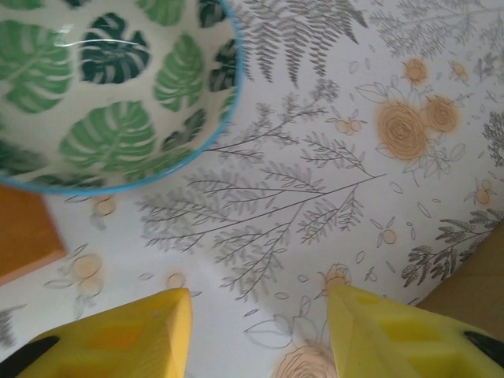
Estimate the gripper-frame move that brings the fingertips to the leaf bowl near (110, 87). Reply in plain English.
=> My fingers reach the leaf bowl near (110, 87) once I move 78 millimeters left, 50 millimeters up and 98 millimeters forward.
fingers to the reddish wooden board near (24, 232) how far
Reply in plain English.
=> From the fingertips, the distance to the reddish wooden board near (24, 232) comes to 106 millimeters.
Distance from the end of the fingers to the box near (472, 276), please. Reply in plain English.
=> The box near (472, 276) sits 170 millimeters from the gripper's fingertips.
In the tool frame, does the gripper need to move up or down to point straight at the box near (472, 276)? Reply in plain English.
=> To aim directly at the box near (472, 276), the end effector must shift, in its own frame, down.
